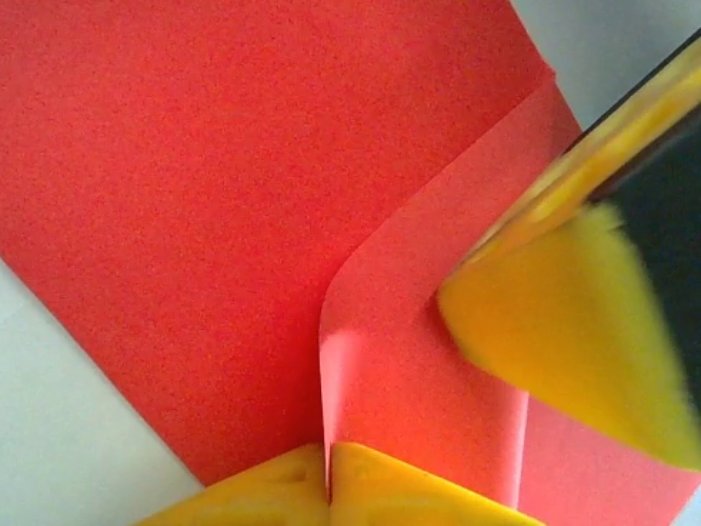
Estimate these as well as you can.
How much distance separates the camera from point x=156, y=119 in cm?
=> 8.4 centimeters.
Say the depth of point x=514, y=406. Measure in cm.
=> 10.9 centimeters.
Camera distance of point x=440, y=253 in cm?
=> 10.3 centimeters.
Less than 24 centimeters between the lens and point x=394, y=408?
=> Yep.
Work out how far point x=437, y=520 is from point x=440, y=253. Measure in cm.
=> 4.7 centimeters.
